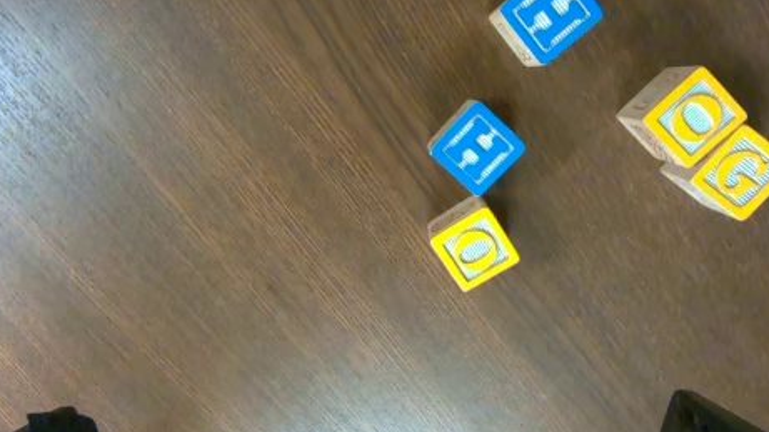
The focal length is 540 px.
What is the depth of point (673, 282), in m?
0.275
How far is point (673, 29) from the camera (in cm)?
24.3
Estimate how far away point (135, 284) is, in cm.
29.9
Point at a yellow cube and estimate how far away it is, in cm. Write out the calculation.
Location: (469, 241)
Endpoints: (443, 261), (499, 226)
Size in pixels = sqrt((499 - 443)^2 + (261 - 226)^2) = 66 px
True size ≈ 3.0 cm
Distance = focal length * true size / size in pixels = 540 * 3.0 / 66 = 24.5 cm
